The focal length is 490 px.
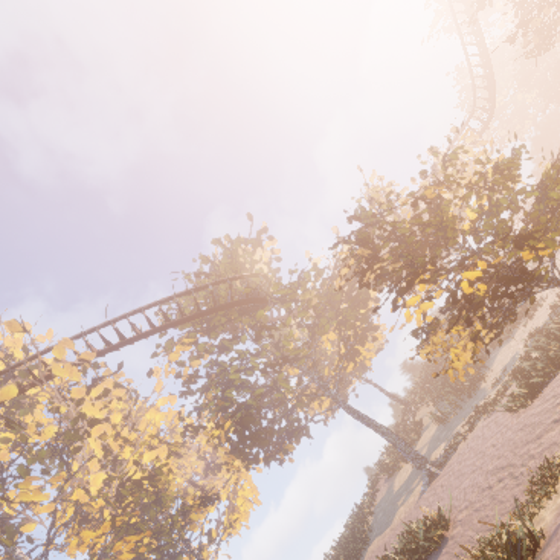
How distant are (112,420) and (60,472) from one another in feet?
18.3

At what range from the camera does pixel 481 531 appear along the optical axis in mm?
13321

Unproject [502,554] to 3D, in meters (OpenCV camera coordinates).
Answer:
(3.99, 5.00, 8.55)

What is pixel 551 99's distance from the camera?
2263 inches

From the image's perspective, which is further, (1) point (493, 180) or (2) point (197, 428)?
(2) point (197, 428)

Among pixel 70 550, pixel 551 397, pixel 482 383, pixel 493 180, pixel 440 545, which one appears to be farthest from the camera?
pixel 482 383

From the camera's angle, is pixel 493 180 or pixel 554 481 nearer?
pixel 493 180

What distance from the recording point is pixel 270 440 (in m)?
30.2

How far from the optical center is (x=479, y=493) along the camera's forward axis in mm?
15267

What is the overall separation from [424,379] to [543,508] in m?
34.1

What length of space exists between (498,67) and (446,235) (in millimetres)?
66934

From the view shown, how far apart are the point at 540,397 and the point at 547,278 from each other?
24.8ft

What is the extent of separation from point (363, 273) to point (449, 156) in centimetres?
350

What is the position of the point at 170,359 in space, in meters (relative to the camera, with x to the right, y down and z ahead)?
(-7.10, 5.24, 30.14)

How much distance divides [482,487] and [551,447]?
9.61 ft

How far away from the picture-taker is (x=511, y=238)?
10148 millimetres

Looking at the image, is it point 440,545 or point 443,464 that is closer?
point 440,545

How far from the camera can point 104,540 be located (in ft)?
91.8

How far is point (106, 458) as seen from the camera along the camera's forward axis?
1247 inches

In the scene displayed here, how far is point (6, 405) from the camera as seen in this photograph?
3283 centimetres

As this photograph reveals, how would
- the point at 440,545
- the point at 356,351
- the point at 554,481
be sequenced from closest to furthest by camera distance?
the point at 554,481
the point at 440,545
the point at 356,351

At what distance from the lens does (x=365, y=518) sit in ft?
108

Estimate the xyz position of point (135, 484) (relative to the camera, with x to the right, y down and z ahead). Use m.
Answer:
(-9.17, 12.98, 28.38)
